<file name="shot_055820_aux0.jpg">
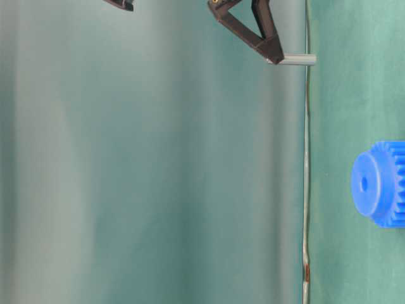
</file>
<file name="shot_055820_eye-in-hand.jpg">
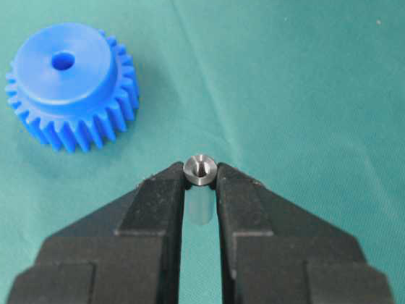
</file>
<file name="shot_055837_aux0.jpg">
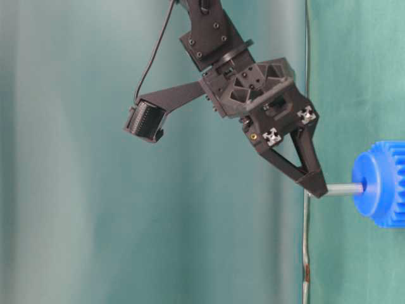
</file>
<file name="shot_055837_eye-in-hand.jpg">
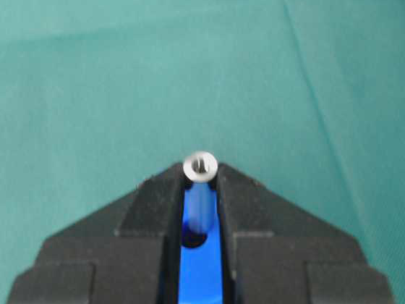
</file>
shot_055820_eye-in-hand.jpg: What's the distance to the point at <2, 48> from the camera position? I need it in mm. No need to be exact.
about 337 mm

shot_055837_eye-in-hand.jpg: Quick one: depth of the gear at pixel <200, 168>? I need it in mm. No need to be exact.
about 142 mm

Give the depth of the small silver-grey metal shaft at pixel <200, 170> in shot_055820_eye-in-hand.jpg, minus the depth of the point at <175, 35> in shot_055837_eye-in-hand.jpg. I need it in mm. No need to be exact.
-160 mm

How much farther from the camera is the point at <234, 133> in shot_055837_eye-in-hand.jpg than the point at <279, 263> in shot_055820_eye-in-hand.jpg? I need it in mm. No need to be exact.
184 mm

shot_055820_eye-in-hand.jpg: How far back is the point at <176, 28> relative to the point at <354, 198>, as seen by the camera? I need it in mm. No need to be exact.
about 61 mm

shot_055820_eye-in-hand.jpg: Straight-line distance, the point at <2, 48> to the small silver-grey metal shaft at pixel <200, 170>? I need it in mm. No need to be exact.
about 254 mm

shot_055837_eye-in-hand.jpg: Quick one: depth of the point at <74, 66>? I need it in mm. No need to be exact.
about 296 mm

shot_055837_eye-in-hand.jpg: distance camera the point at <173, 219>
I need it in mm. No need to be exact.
about 117 mm

